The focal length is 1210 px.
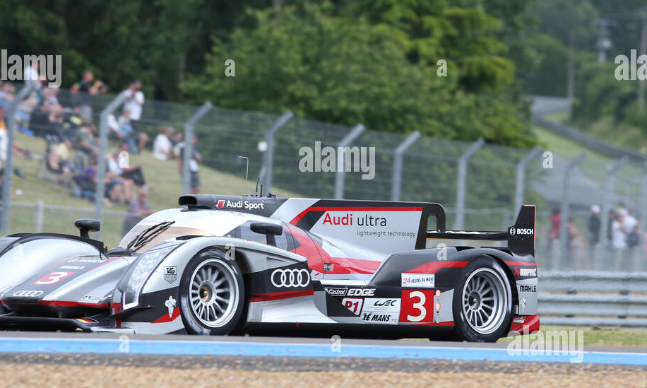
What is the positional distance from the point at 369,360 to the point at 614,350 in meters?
2.63

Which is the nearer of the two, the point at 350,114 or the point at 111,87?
the point at 350,114

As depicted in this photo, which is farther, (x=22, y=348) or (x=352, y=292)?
(x=352, y=292)

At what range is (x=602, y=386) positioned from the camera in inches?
303

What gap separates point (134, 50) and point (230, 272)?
121 ft

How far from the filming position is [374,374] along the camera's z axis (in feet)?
24.8

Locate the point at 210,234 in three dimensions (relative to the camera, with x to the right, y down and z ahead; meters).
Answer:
(-0.85, 0.31, 9.03)

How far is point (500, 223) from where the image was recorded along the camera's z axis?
18.9 meters

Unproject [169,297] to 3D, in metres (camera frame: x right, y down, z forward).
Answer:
(-1.05, 0.71, 8.27)

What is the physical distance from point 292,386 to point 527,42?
194 ft

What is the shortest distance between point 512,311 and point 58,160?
7747mm

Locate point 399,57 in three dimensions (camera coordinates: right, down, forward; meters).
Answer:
(2.07, -3.71, 32.85)

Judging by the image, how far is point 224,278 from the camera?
862 centimetres

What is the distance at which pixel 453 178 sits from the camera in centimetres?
1829

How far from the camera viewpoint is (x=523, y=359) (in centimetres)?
845

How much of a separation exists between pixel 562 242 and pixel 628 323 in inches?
183

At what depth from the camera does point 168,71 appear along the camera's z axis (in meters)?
49.1

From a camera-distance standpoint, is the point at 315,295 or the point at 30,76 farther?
the point at 30,76

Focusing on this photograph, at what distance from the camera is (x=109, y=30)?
4333 cm

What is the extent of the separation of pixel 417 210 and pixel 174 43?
1525 inches

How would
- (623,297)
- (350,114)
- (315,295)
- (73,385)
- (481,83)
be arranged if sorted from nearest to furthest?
(73,385) < (315,295) < (623,297) < (350,114) < (481,83)

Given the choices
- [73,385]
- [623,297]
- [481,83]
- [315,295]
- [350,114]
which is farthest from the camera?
[481,83]

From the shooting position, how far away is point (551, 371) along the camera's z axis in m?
8.13
